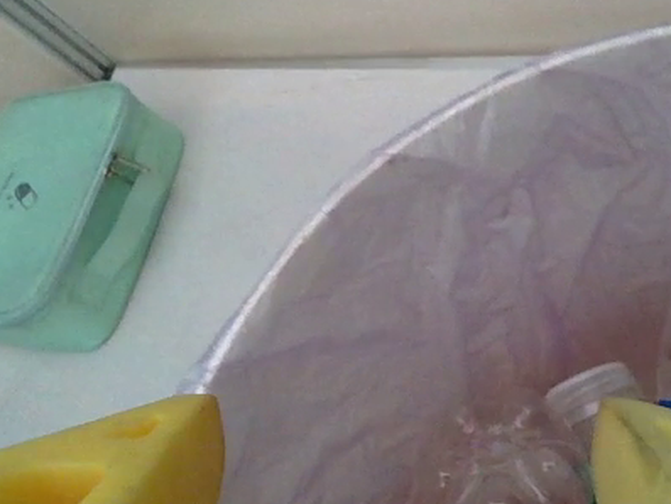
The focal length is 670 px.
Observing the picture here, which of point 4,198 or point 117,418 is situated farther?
point 4,198

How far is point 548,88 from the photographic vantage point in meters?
0.170

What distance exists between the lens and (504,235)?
21.9 centimetres

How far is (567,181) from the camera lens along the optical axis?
20.3 cm

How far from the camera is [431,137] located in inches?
7.06

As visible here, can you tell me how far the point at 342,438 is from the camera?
0.742 ft

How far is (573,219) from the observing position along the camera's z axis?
8.66 inches

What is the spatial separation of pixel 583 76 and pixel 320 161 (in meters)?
0.458

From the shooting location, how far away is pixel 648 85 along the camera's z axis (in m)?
0.167

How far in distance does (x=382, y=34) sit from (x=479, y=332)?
0.442 m

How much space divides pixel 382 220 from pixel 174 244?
0.504m

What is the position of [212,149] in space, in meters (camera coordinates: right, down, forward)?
(-0.127, -0.108, 0.701)

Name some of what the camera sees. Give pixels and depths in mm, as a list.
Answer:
- mint-green pouch [48,217]: 638 mm

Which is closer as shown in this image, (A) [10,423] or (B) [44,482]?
(B) [44,482]

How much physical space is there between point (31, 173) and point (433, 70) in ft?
1.350

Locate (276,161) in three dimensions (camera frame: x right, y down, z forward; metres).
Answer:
(-0.056, -0.088, 0.646)

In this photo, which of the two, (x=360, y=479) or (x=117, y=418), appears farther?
(x=360, y=479)

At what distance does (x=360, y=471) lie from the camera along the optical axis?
0.777 feet
